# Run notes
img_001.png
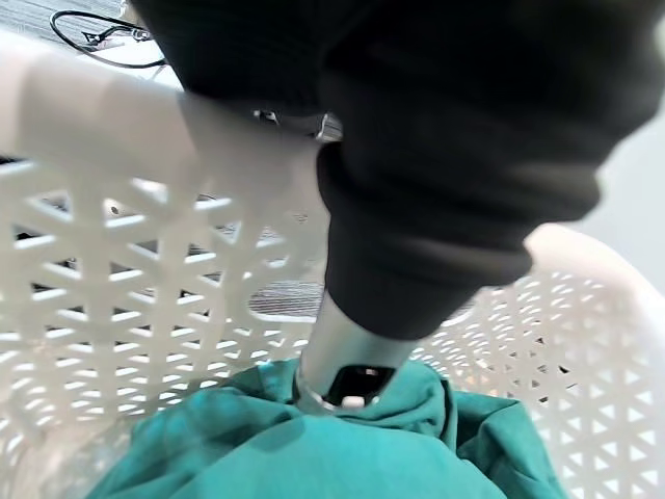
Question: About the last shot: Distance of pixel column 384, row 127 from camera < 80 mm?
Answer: Yes.

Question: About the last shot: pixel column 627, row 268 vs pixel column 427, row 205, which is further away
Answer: Pixel column 627, row 268 is further.

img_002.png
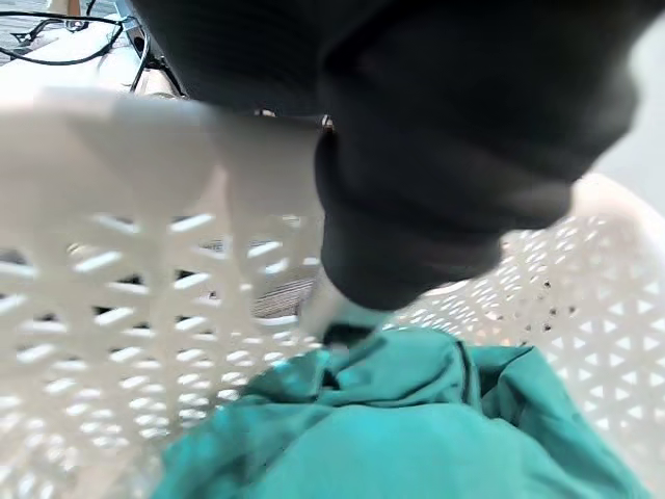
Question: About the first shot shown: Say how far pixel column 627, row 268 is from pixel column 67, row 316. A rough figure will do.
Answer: Roughly 237 mm in a straight line.

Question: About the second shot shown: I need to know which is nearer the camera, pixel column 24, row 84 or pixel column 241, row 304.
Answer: It's pixel column 24, row 84.

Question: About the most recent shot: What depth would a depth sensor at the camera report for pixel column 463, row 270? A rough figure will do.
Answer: Looks like 65 mm.

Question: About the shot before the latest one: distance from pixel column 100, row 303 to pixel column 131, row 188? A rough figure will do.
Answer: About 37 mm apart.

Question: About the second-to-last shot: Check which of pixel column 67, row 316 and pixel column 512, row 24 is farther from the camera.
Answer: Pixel column 67, row 316 is the farther one.

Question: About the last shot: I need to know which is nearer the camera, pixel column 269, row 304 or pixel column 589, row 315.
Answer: The closer one is pixel column 269, row 304.

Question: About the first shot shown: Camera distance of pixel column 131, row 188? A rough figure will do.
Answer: It's roughly 62 mm from the lens.

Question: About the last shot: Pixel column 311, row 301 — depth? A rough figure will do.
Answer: 90 mm from the camera.

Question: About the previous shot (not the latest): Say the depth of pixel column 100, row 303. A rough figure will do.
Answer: 82 mm or so.

